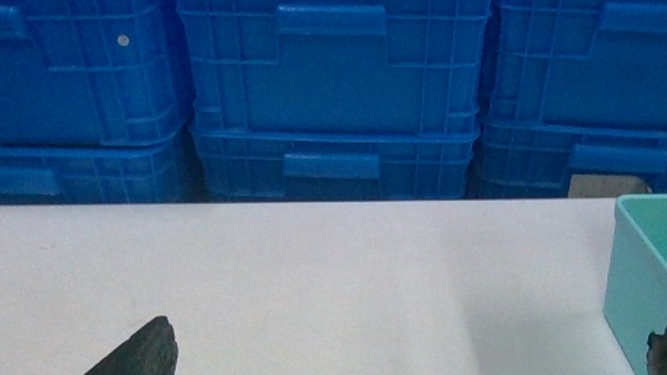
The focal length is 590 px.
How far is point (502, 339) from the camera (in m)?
0.44
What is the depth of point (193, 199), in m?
0.68
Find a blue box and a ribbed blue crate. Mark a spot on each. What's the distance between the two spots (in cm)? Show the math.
Blue box: at (657, 57), depth ≈ 61.1 cm
Ribbed blue crate: at (374, 54), depth ≈ 58.0 cm
Offset across the image ≈ 29.5 cm
Depth offset = 61.1 - 58.0 = 3.1 cm
Total distance = √(offset across the image² + depth offset²) = √(29.5² + 3.1²) = 29.7 cm
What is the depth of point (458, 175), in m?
0.65
